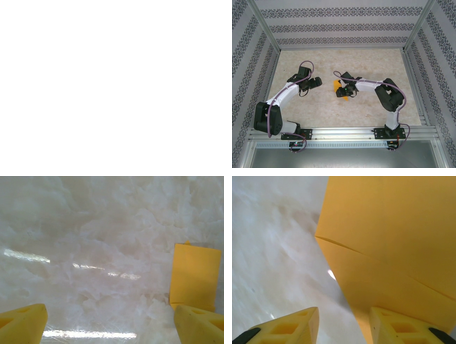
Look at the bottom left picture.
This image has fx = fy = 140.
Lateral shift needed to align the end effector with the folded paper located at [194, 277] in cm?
right 14.5
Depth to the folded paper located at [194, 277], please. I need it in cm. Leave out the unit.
23.7
